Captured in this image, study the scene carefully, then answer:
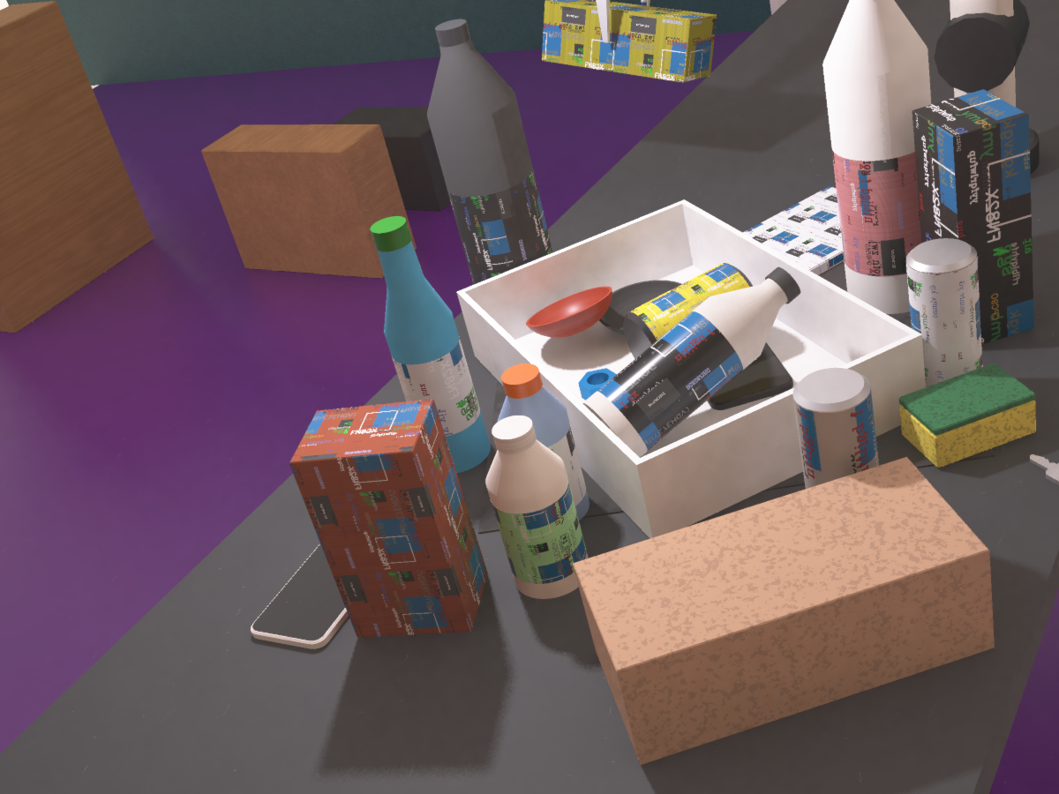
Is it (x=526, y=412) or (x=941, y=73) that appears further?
(x=941, y=73)

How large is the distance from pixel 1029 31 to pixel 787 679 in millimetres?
1239

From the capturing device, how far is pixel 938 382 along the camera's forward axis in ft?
3.477

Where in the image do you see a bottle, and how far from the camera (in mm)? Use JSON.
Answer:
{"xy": [691, 363], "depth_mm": 1071}

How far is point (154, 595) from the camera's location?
8.404 feet

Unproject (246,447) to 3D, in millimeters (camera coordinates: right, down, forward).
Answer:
(-639, 115, 2961)

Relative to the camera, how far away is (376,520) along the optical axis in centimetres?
93.0

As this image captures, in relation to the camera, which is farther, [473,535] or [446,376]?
[446,376]

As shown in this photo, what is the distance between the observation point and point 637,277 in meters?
1.361

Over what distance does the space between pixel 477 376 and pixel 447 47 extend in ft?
1.036

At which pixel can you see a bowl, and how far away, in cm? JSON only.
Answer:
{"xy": [568, 309], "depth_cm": 130.7}

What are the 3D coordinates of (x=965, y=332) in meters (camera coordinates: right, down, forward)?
(0.343, -0.051, 1.032)

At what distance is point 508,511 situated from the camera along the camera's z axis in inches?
37.42

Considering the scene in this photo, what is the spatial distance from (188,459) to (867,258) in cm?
210.0

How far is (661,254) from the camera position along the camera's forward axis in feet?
4.466

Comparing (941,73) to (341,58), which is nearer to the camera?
(941,73)

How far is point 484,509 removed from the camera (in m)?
1.102

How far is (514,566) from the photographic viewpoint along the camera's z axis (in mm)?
987

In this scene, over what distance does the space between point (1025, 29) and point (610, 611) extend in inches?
33.70
